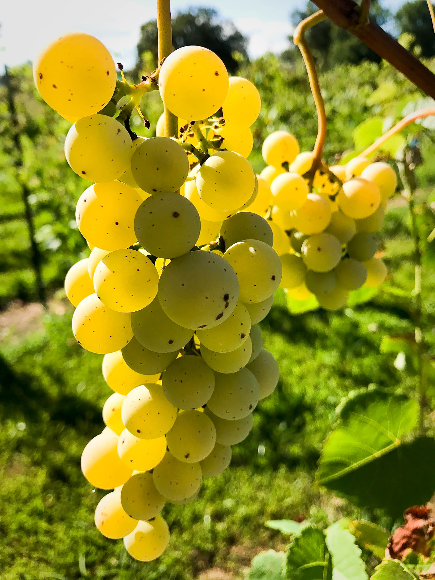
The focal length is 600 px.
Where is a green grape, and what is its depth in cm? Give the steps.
Location: (75, 75)
Edge pixels: (63, 36), (86, 115)
Apparent size = sqrt((86 - 63)**2 + (115 - 36)**2) = 82 px
Physical size ~ 1.7 cm
Depth = focal length * physical size / apparent size = 600 * 1.7 / 82 = 12.4 cm
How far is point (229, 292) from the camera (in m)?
0.134
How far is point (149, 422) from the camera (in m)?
0.154
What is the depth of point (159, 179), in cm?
13.6
